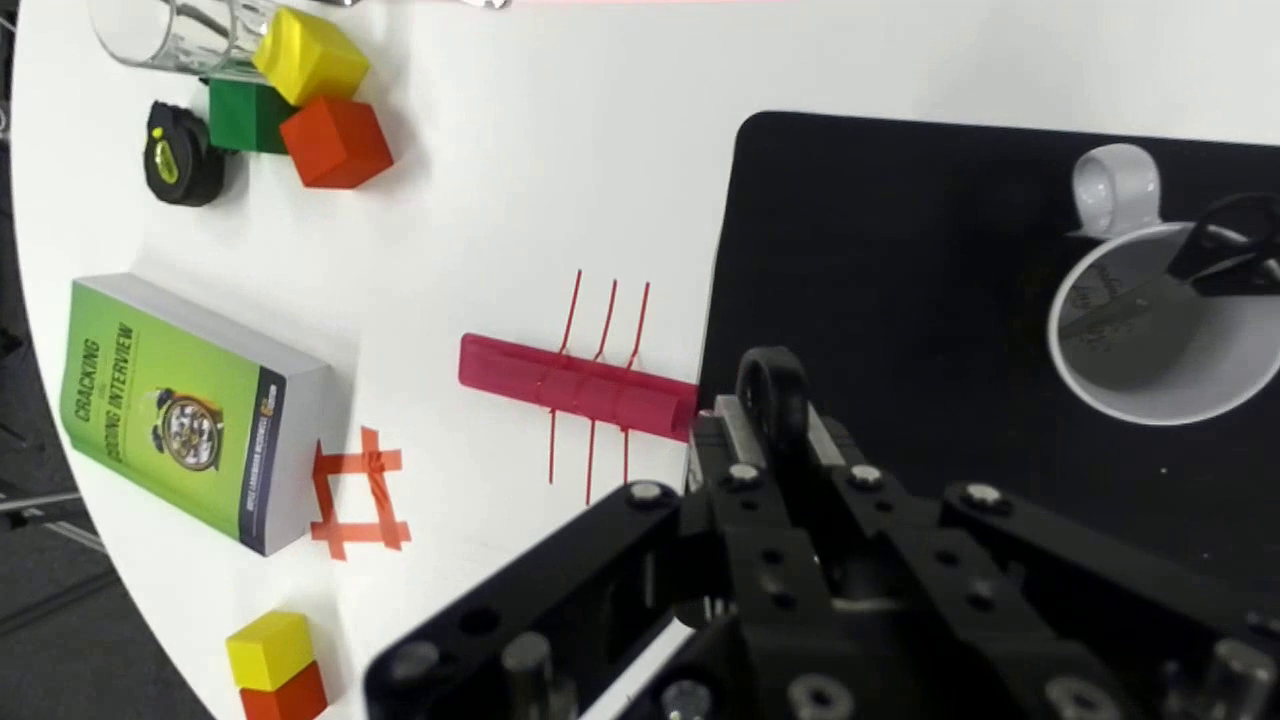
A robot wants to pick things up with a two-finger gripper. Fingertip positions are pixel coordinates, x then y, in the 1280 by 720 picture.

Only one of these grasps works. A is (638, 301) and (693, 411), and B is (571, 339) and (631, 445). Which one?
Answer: B

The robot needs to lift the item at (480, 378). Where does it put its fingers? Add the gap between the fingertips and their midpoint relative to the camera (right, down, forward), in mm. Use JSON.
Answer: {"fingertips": [[562, 417], [570, 350]], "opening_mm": 53, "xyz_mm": [-47, 19, 508]}

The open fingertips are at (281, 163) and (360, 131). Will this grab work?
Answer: No

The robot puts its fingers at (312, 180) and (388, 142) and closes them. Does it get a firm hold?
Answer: Yes

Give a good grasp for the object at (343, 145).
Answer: [[323, 197], [384, 136]]

